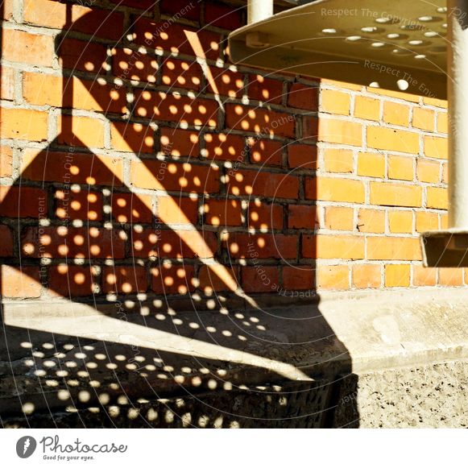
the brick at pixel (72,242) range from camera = 2.24 m
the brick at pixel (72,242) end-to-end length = 0.24 m
